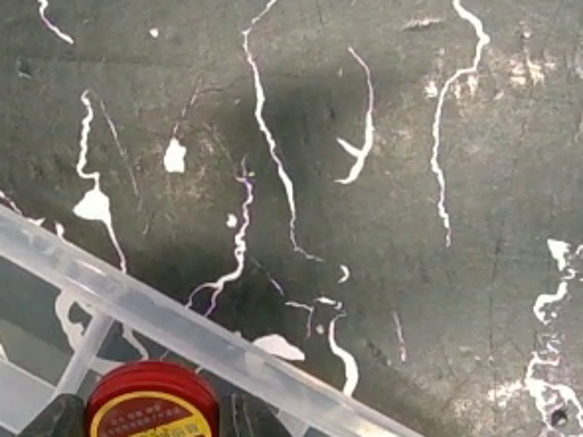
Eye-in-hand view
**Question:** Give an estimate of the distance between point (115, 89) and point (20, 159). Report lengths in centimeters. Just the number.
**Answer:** 2.6

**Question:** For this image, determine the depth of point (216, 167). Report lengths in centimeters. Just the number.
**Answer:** 17.0

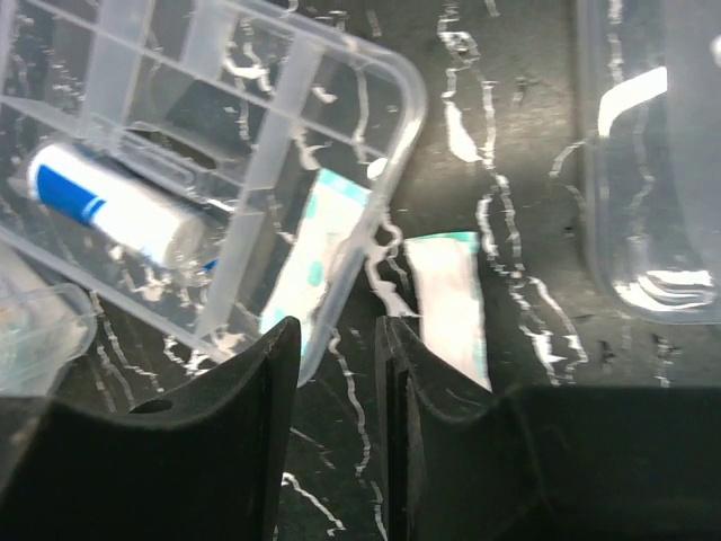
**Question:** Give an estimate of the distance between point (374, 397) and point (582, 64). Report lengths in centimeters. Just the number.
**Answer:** 17.2

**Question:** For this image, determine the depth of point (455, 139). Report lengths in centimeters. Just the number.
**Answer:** 18.9

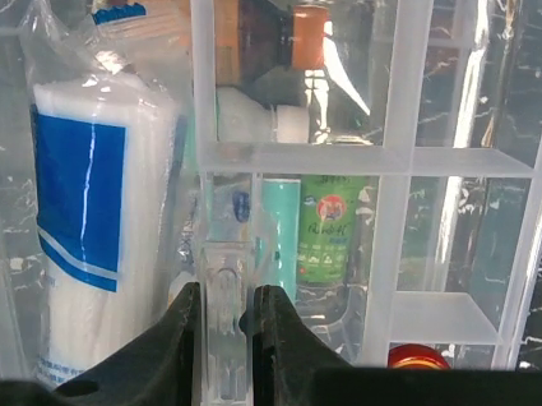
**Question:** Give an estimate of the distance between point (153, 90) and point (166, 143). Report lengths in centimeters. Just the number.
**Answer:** 1.2

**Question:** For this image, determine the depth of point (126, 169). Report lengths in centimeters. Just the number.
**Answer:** 11.3

